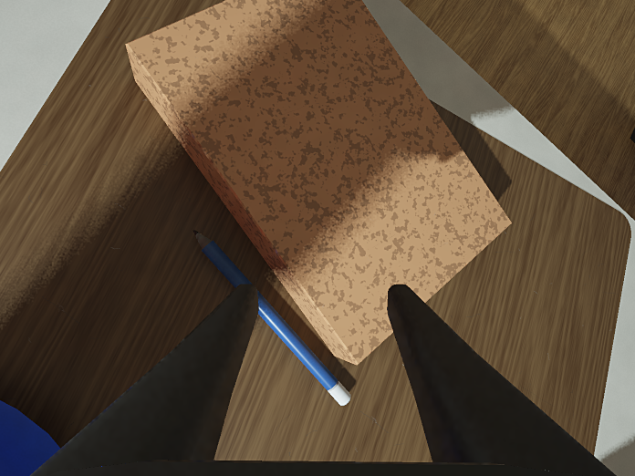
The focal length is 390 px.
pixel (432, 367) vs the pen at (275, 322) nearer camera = pixel (432, 367)
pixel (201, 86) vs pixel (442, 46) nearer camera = pixel (201, 86)
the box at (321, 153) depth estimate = 195 mm
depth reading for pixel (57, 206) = 186 mm
